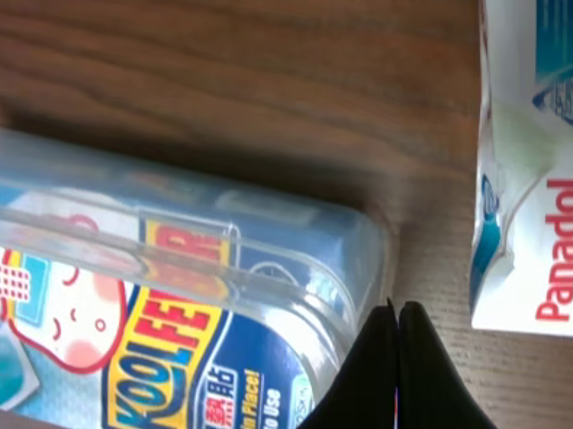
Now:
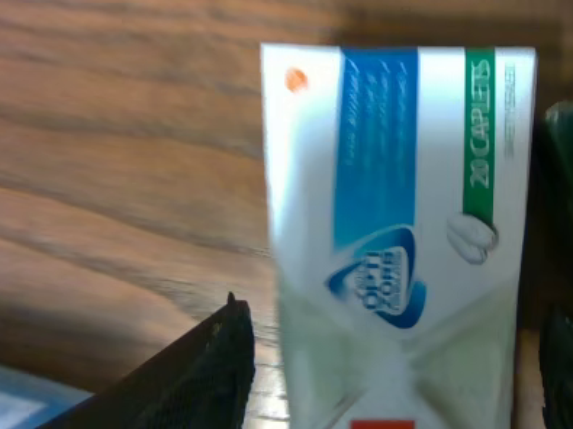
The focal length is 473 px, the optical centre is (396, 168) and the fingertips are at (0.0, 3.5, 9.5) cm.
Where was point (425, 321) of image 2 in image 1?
out of view
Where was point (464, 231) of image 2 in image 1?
out of view
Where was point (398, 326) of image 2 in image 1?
out of view
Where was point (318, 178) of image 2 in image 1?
[525, 37]
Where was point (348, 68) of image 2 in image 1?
out of view
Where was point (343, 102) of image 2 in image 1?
out of view
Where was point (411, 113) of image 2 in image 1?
out of view
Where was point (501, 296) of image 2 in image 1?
out of view
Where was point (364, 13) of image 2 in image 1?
out of view
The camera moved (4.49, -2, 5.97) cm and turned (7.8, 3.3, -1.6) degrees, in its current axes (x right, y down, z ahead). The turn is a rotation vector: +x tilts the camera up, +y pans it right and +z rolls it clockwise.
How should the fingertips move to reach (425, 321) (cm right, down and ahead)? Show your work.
Same point in image 1: out of view, so can't triangulate
Depth by eye ≈ 8.3 cm
Right of the camera = (x - centre x) * depth / focal length = (425 - 396) * 8.3 / 473 = 0.5 cm
Down from the camera = (y - centre y) * depth / focal length = (321 - 168) * 8.3 / 473 = 2.7 cm
Offset = (right, down, depth) - fingertips = (0.5, 2.7, 8.3) - (0.0, 3.5, 9.5) = (0.5, -0.8, -1.2) cm
Would the fingertips close on that exact spot? maybe
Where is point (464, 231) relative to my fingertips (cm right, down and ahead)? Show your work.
Same point in image 1: out of view, so can't triangulate
Depth by eye ≈ 8.4 cm
Right of the camera = (x - centre x) * depth / focal length = (464 - 396) * 8.4 / 473 = 1.2 cm
Down from the camera = (y - centre y) * depth / focal length = (231 - 168) * 8.4 / 473 = 1.1 cm
Offset = (right, down, depth) - fingertips = (1.2, 1.1, 8.4) - (0.0, 3.5, 9.5) = (1.2, -2.4, -1.1) cm
Would the fingertips close on that exact spot? no
